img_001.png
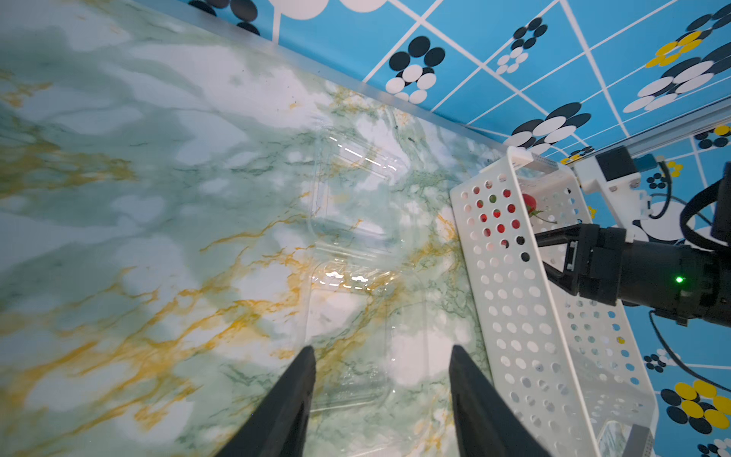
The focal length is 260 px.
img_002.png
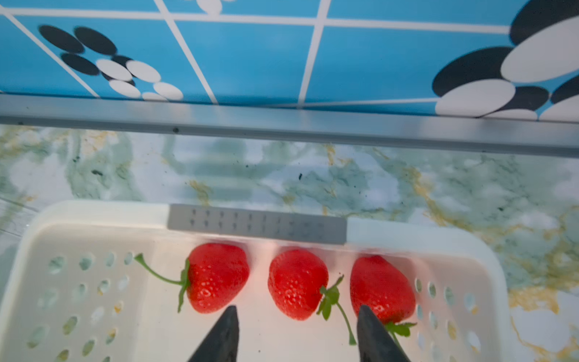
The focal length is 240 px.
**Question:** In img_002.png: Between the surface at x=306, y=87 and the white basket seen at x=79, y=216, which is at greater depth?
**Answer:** The surface at x=306, y=87

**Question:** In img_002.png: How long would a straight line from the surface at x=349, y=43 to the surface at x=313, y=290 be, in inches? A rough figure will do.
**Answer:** 6in

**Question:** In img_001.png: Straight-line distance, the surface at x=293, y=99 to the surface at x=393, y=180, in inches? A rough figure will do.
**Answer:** 5in

